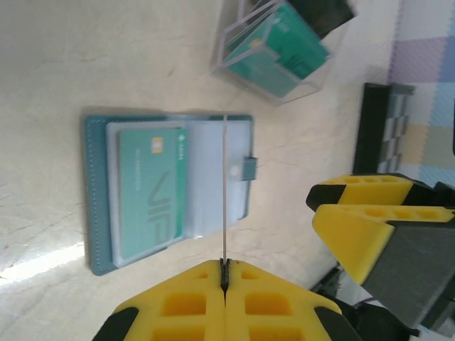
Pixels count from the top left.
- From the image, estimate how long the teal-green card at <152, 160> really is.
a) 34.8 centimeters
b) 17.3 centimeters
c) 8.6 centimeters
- c
